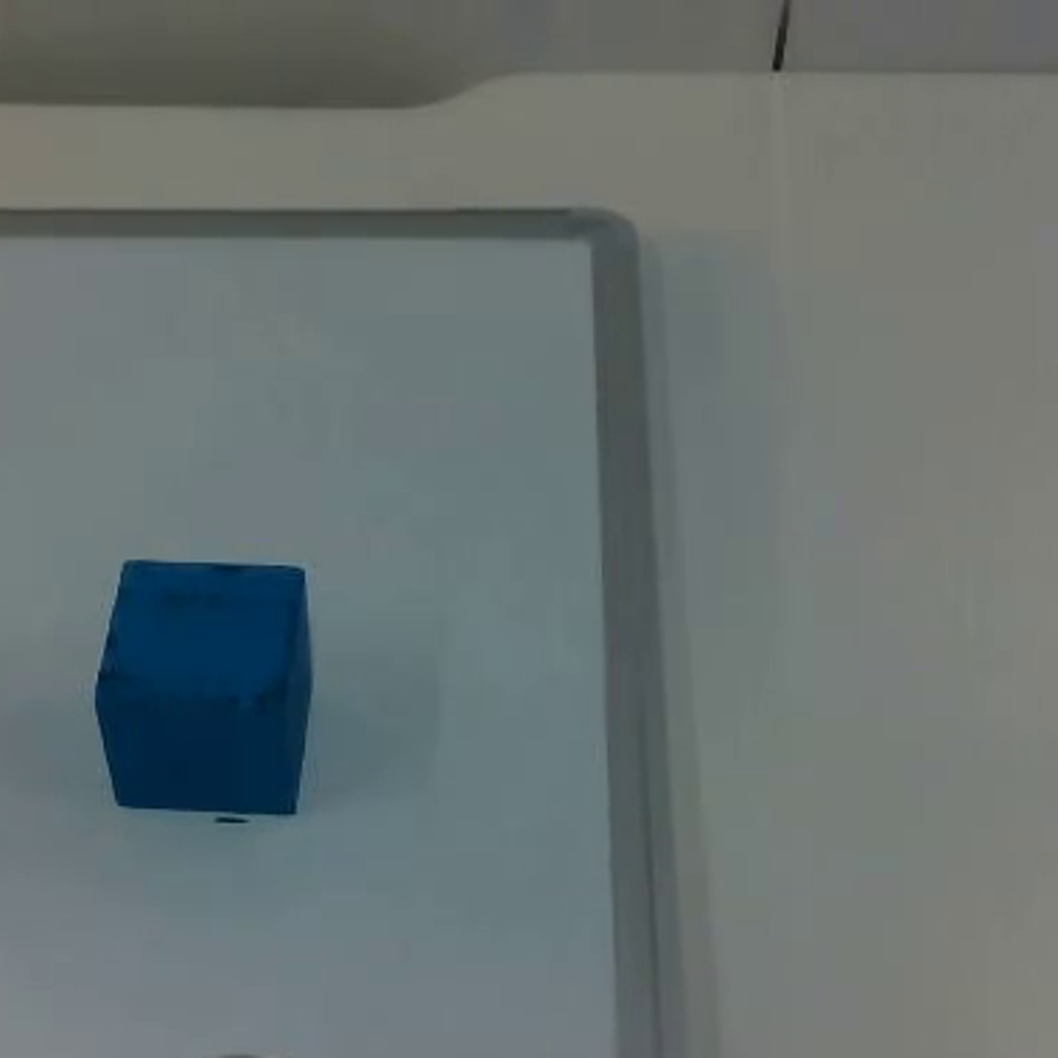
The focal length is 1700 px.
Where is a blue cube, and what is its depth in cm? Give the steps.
Position in the image: (202, 698)
Opposite edges: (198, 809), (209, 563)
Span in pixels = √((209 − 198)² + (809 − 563)²) = 246 px
Actual span ≈ 6.8 cm
Depth = focal length × actual span / span in pixels = 1700 × 6.8 / 246 = 47.0 cm
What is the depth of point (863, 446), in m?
0.57
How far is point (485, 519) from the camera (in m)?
0.55
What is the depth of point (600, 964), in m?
0.44
